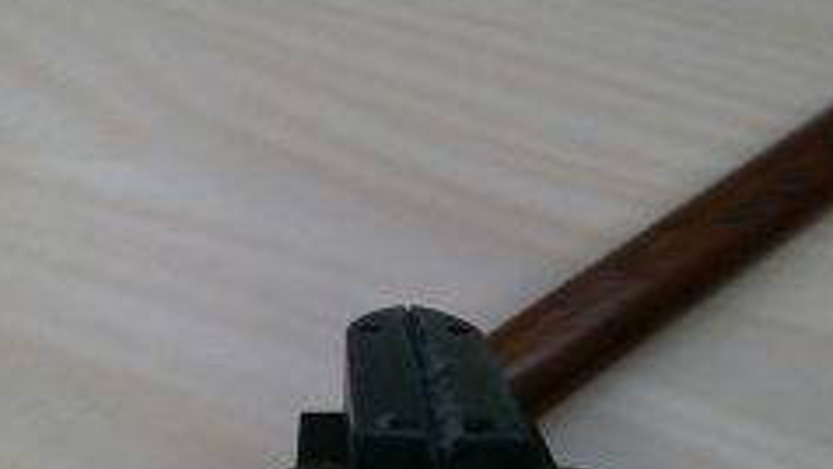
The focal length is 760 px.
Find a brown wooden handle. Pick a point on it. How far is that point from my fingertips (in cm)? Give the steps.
Where the fingertips would meet: at (391, 355), depth ≈ 11.2 cm
Brown wooden handle: at (572, 334), depth ≈ 14.1 cm
Ahead = object depth − fingertip depth = 14.1 − 11.2 = 2.9 cm
Right of the fingertips ≈ 3.6 cm
Down from the fingertips ≈ -0.2 cm
Total distance = √(ahead² + right² + down²) = √(2.9² + 3.6² + (-0.2)²) = 4.6 cm
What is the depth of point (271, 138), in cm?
17.5
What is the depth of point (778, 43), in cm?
17.9
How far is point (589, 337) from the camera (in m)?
0.141
